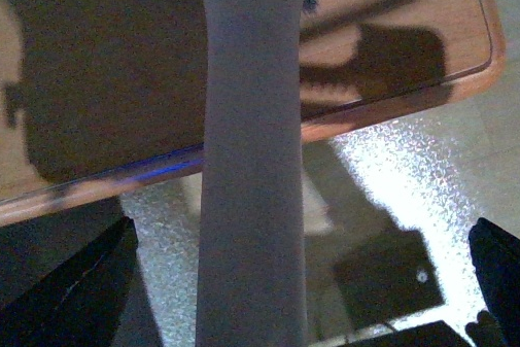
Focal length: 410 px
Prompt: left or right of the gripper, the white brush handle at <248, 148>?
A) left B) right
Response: A) left

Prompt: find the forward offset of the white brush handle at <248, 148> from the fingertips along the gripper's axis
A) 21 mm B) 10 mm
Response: B) 10 mm

